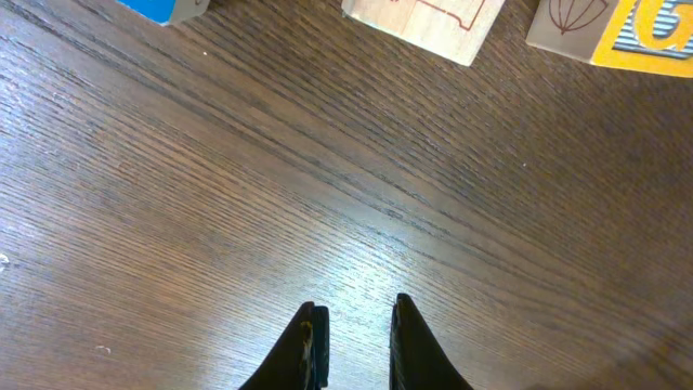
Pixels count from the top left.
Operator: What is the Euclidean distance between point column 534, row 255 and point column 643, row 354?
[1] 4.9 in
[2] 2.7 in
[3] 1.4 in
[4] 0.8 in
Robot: 1
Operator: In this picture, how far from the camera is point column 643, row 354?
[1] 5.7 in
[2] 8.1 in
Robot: 2
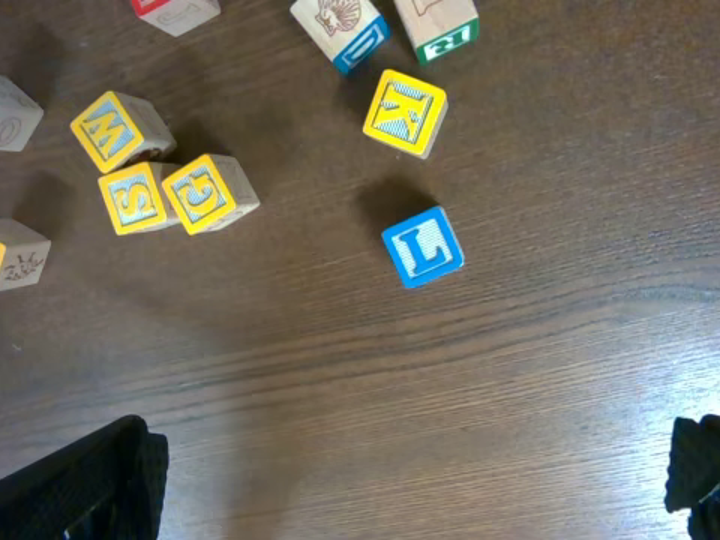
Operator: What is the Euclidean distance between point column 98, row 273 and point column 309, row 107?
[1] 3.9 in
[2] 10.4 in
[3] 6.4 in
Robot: 3
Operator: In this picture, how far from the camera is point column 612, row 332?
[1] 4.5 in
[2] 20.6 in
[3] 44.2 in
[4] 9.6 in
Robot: 4
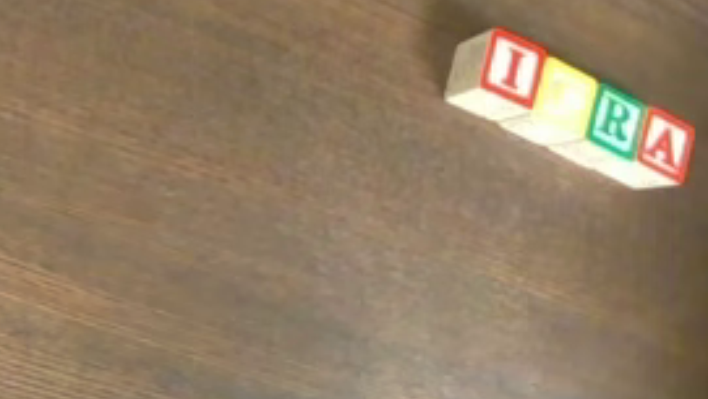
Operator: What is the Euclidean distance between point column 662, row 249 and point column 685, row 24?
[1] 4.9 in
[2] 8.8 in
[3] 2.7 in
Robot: 1
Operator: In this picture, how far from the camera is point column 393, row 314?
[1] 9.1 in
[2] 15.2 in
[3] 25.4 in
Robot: 2
